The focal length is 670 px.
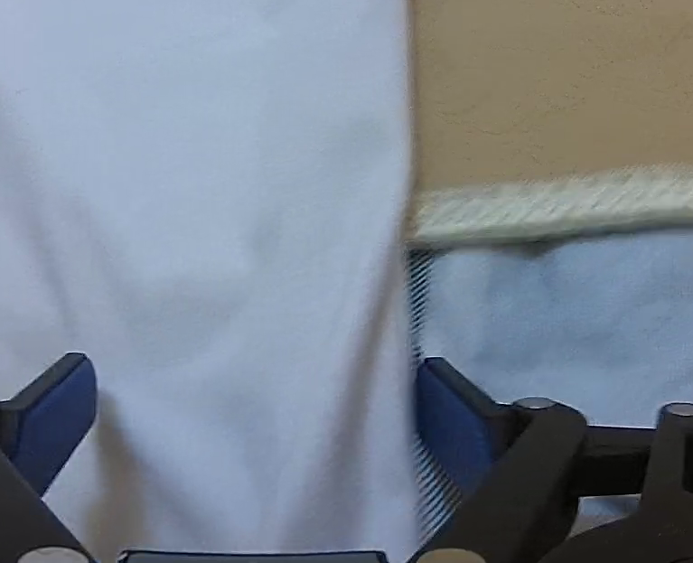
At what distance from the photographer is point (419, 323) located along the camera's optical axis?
0.610 feet

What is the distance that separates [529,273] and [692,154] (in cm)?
7.0

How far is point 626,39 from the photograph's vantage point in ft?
0.73

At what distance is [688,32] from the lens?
0.721ft

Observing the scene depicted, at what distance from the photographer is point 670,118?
8.06 inches

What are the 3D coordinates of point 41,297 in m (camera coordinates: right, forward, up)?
(-0.097, 0.208, -0.007)

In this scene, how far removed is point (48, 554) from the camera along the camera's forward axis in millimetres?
60

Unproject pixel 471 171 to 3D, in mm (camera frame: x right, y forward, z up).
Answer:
(39, 209, 33)

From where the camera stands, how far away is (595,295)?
0.18m

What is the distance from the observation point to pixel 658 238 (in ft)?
0.58

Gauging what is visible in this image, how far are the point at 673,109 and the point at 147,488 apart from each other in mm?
196

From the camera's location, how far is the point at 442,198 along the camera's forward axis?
202 mm

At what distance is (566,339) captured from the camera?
177 mm

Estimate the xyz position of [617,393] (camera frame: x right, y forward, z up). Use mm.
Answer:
(70, 168, -30)
